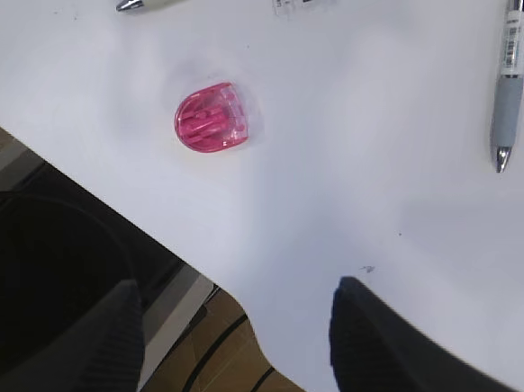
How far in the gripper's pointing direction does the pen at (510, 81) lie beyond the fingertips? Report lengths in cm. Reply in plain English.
Something like 14 centimeters.
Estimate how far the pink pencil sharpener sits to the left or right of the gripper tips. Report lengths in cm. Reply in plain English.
Approximately 1 centimeter to the left.
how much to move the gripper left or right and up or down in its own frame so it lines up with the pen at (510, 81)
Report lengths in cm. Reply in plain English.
Move 15 centimeters to the right and 3 centimeters up.
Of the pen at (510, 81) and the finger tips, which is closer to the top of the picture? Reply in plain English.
The pen at (510, 81) is nearer the top of the picture than the finger tips.
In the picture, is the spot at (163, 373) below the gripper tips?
Yes.
